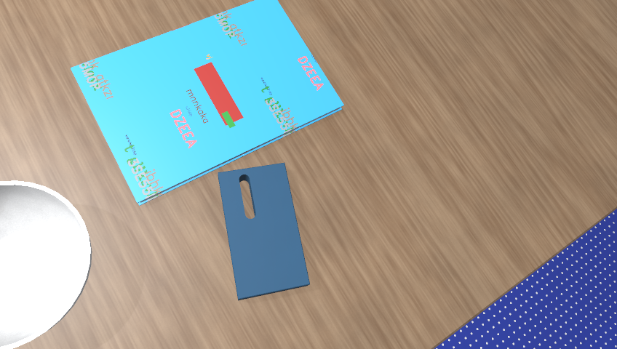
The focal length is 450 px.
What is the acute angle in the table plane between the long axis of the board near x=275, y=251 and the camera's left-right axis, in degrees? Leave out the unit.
78
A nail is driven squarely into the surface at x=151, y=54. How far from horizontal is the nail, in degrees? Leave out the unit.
90
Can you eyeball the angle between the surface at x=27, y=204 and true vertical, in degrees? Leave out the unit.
31
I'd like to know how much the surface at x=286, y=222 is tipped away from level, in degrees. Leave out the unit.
0
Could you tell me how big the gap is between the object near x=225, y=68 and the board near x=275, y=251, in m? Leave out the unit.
0.008
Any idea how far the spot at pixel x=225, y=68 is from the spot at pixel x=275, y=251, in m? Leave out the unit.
0.171
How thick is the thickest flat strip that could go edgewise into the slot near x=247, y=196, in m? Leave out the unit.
0.008
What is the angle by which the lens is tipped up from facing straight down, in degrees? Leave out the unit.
21
